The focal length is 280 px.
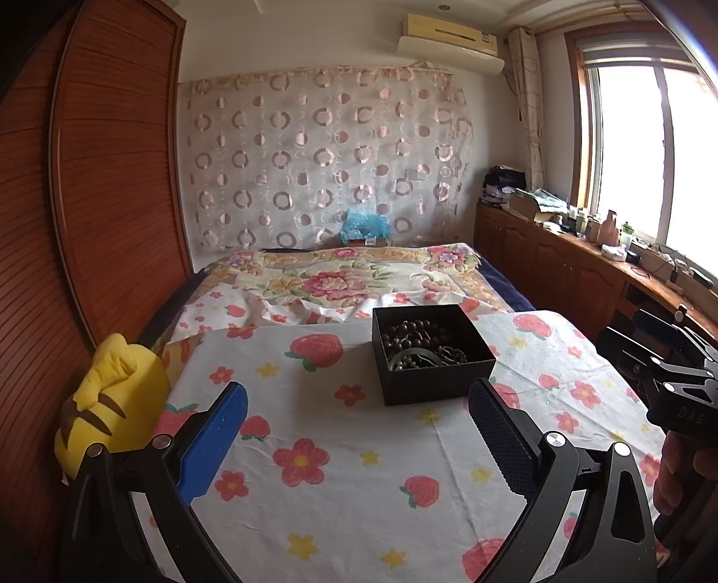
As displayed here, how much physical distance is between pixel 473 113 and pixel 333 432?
8.147ft

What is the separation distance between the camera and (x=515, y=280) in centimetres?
175.9

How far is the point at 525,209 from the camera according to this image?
1566 millimetres

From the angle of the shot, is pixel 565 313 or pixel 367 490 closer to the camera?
pixel 367 490

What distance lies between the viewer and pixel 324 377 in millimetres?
343

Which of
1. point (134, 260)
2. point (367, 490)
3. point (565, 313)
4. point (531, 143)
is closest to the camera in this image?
point (367, 490)

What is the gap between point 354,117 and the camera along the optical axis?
5.666 feet

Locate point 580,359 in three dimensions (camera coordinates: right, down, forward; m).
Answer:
(0.373, 0.091, 0.347)

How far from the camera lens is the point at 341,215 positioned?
2111 mm

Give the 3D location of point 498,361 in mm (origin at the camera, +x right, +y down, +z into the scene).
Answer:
(204, 83, 361)

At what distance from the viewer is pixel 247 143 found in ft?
5.604

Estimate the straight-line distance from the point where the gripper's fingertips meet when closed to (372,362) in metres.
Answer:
0.243

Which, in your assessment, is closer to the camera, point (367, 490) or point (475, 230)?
point (367, 490)

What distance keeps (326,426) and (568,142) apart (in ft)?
7.618

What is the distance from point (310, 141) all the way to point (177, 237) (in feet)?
4.083

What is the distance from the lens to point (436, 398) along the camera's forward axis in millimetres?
303

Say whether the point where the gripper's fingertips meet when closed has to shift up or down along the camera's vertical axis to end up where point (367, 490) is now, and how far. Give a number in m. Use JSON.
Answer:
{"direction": "down", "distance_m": 0.135}

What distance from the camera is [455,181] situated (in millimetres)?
2013

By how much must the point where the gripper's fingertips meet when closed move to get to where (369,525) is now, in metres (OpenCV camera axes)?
(0.009, 0.153, 0.049)

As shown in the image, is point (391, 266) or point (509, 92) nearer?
point (391, 266)

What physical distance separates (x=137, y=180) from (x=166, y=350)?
2.293ft

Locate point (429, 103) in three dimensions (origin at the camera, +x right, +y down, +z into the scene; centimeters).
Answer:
(55.6, -158.1, 169.0)

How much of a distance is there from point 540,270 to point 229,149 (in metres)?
2.374

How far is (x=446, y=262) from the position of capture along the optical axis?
142.1cm

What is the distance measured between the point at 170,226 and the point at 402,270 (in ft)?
3.705

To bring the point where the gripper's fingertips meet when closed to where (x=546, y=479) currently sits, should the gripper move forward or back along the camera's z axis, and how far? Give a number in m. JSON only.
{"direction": "back", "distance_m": 0.084}

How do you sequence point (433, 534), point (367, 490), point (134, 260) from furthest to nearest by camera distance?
point (134, 260), point (367, 490), point (433, 534)
